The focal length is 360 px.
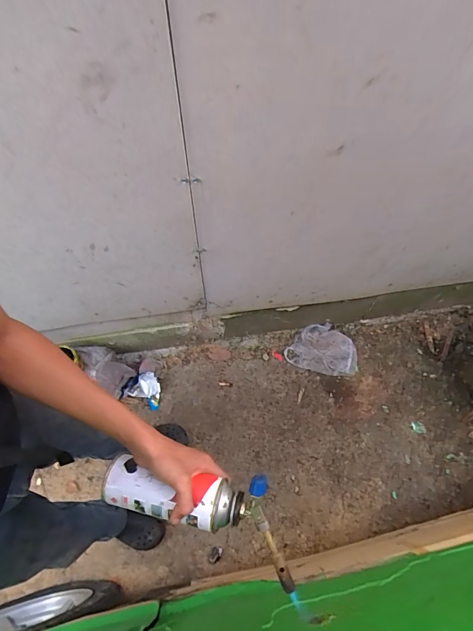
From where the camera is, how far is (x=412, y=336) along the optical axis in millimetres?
1432

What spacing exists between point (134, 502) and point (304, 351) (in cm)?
103.0

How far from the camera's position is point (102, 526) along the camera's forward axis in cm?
96.6

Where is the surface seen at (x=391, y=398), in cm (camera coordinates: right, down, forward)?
(57.9, 30.9, 134.3)

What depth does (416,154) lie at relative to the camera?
0.71 m

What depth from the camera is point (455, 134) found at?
2.218ft

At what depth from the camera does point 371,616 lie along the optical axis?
0.46m

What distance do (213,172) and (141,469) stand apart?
515mm

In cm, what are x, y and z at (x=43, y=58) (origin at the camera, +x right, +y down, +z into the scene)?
(-24.9, -33.3, 46.6)

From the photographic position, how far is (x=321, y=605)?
50.5 cm

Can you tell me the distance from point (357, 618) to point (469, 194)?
2.806 ft

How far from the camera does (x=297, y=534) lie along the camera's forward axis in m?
1.17

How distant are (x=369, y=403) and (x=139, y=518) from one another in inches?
34.92

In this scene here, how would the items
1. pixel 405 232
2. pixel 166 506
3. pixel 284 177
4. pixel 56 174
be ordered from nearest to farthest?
1. pixel 166 506
2. pixel 56 174
3. pixel 284 177
4. pixel 405 232

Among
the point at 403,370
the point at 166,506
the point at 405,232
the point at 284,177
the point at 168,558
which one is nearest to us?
the point at 166,506

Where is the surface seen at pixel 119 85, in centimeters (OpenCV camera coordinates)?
(-16.4, -32.4, 50.7)

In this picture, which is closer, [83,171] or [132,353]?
[83,171]

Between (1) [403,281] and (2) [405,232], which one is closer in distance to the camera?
(2) [405,232]

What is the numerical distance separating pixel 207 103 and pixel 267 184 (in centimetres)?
21.5

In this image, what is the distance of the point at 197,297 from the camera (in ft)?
3.53

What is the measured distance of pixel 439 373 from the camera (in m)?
1.38

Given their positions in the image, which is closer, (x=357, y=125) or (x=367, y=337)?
(x=357, y=125)

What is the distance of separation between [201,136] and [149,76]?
0.12 metres
